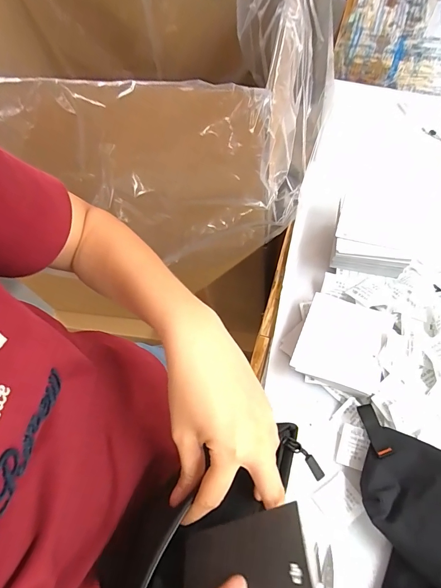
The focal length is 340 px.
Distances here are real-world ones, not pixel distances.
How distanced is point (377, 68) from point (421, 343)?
684 mm

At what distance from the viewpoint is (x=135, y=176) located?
45.2 cm

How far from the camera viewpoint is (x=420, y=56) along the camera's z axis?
0.771 metres

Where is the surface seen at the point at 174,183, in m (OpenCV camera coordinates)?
(-0.055, -0.136, 0.451)

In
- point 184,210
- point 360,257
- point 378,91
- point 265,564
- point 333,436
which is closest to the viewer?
point 265,564

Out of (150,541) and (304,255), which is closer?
(150,541)

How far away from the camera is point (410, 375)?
0.345 metres

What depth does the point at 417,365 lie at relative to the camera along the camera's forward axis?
0.350 metres

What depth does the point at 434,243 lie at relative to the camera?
0.583 meters

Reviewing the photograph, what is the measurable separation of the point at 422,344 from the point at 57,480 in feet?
1.222

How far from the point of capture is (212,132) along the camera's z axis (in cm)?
40.7

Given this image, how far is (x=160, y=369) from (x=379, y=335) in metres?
0.257

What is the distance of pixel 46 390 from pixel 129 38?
83.7cm

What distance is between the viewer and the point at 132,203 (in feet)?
1.553

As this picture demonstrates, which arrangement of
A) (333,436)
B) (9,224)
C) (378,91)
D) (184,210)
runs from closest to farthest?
(9,224)
(333,436)
(184,210)
(378,91)

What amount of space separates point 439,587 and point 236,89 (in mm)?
495

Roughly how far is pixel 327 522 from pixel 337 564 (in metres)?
0.035

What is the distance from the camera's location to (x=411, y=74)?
73.1 cm

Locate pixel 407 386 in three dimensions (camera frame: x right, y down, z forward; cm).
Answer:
(20.5, 10.2, 34.1)

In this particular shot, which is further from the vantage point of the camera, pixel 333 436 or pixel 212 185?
pixel 212 185

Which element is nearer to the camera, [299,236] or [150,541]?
[150,541]

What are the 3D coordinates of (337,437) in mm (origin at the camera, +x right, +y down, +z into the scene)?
(130, 159, 347)

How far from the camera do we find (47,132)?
1.472ft
